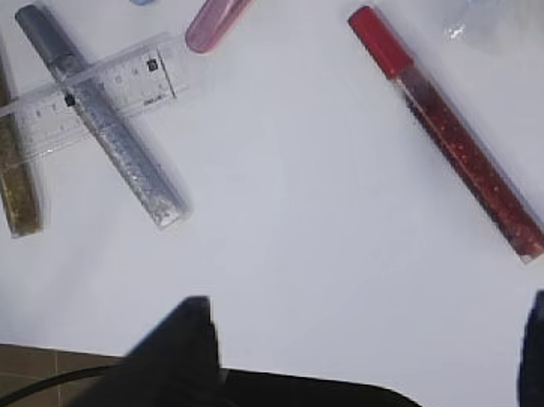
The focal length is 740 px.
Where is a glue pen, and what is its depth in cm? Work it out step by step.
Position in the image: (447, 132)
Opposite edges: (360, 10), (541, 255)
Apparent size = √((541 − 360)² + (255 − 10)²) = 305 px
True size ≈ 13.0 cm
Depth = focal length × true size ÷ apparent size = 740 × 13.0 ÷ 305 = 31.5 cm
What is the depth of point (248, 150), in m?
0.355
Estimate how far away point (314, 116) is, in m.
0.342
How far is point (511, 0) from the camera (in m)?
0.310
